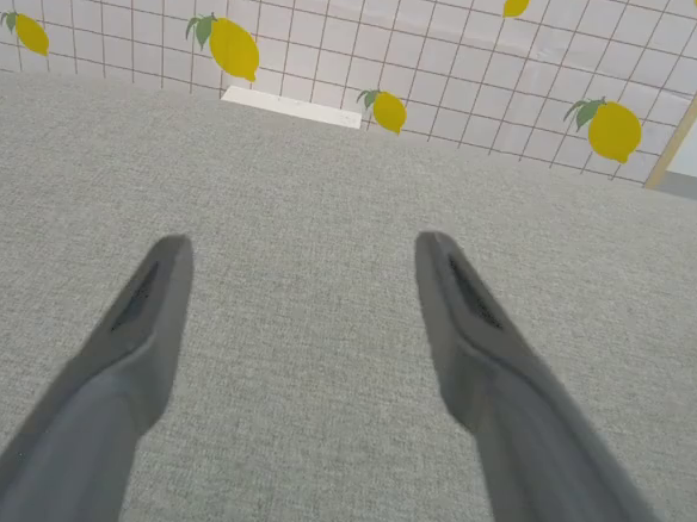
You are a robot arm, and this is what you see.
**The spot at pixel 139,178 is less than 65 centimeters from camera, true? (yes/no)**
Yes.

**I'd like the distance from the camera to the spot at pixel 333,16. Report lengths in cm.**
About 84.9 centimeters.

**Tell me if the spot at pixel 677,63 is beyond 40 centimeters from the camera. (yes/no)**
Yes.

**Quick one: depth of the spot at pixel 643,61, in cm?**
About 85.9 centimeters.

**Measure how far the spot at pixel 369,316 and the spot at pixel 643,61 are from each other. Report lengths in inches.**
About 30.8 inches.

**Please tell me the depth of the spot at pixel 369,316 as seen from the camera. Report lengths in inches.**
About 10.6 inches.

